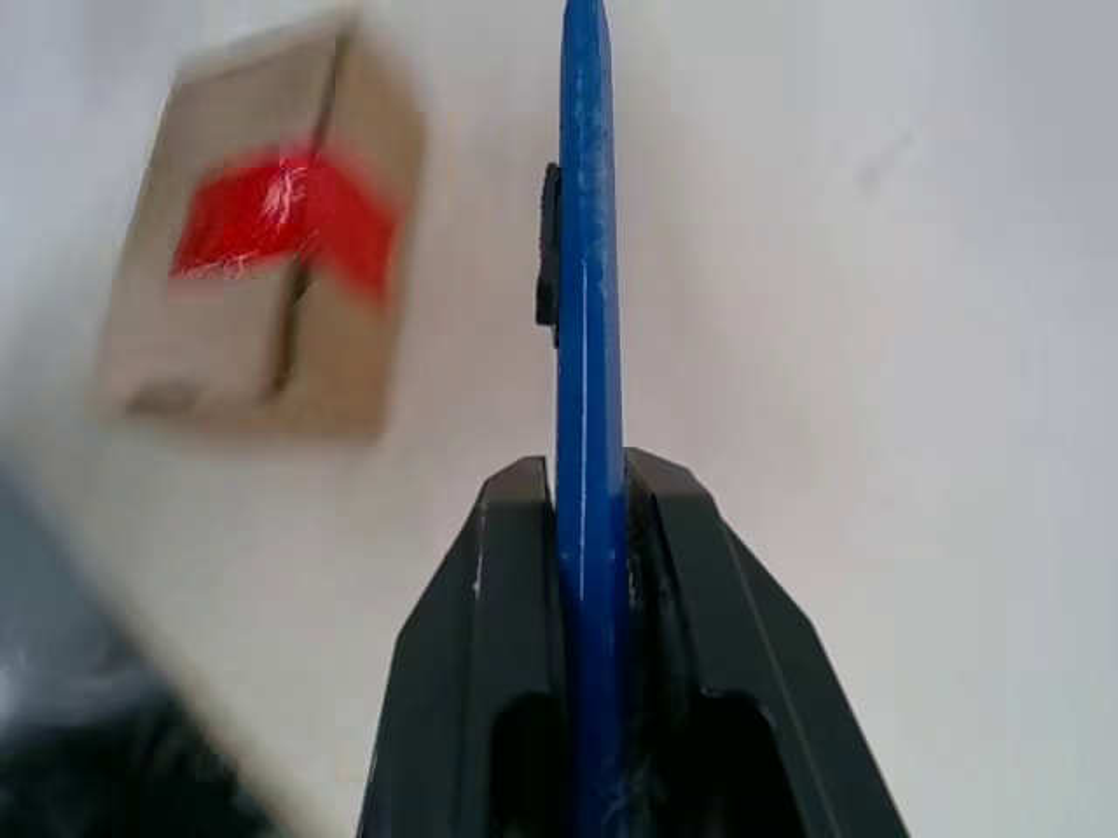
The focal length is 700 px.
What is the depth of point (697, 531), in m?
0.072
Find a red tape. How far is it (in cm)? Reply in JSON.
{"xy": [285, 205], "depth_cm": 23.5}
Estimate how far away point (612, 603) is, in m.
0.069
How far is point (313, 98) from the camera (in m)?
0.250
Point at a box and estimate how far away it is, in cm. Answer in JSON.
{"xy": [254, 306], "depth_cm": 22.7}
